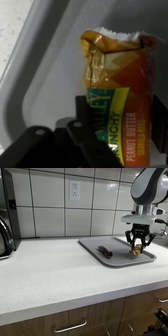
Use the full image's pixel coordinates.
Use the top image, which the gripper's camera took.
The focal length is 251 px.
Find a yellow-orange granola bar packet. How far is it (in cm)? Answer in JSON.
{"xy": [120, 69], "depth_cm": 14.2}
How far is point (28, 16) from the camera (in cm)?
16.3
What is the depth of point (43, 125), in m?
0.210
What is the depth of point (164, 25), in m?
0.175
